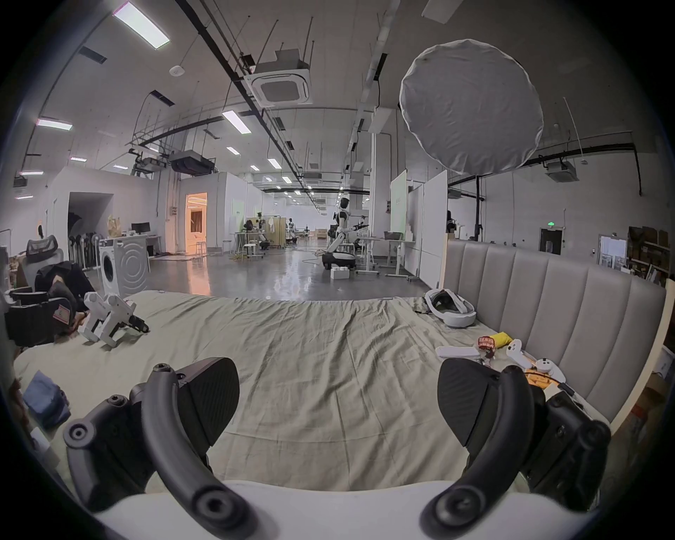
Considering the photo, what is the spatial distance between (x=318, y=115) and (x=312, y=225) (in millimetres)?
3924

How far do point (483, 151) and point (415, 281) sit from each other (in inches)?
116.90

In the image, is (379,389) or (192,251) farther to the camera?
(192,251)

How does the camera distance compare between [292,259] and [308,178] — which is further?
[308,178]

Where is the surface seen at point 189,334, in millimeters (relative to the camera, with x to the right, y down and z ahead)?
(-529, 229, 566)

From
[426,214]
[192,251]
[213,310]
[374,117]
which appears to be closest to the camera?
[213,310]

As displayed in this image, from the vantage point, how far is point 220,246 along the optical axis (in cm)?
619.9

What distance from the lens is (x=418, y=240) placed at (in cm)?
348.6

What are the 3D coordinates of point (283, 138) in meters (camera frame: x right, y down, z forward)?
(-2.026, -4.953, 6.299)

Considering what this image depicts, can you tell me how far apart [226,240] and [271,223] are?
5.545ft

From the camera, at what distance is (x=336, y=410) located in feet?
1.164

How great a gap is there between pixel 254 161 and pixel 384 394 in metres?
8.296

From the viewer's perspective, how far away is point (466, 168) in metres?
0.941

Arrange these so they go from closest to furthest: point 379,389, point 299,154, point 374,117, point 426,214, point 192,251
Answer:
point 379,389 → point 426,214 → point 374,117 → point 192,251 → point 299,154

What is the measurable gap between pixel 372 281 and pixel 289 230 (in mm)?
4384

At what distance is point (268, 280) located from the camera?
135.26 inches

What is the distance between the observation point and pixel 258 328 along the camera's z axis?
68.9 cm

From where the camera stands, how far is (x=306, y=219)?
700.8 cm

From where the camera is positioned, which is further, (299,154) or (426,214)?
(299,154)

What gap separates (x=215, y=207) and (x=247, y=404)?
7.462 m

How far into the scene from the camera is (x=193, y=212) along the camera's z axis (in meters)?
6.118

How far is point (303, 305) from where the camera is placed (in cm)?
94.5

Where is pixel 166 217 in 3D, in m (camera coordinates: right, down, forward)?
(-5.993, -1.855, 5.147)
